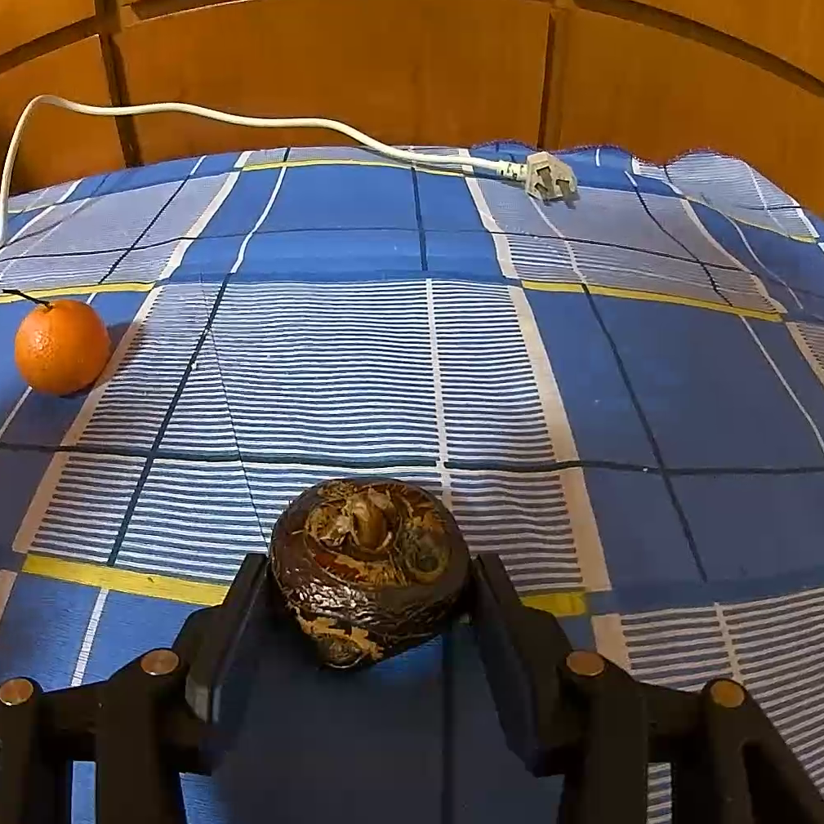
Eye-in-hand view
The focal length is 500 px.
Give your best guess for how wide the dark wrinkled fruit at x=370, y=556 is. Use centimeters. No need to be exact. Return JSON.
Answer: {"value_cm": 4}
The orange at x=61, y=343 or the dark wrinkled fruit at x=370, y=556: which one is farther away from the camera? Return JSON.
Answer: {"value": "orange"}
